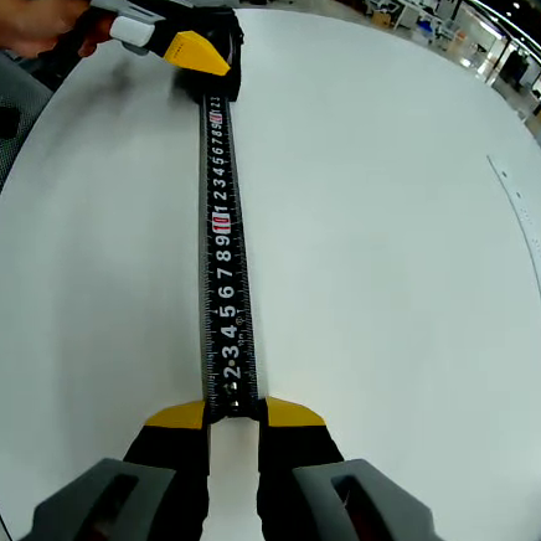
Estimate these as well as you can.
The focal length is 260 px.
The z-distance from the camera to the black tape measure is 12 centimeters.
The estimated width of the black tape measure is 2 centimeters.
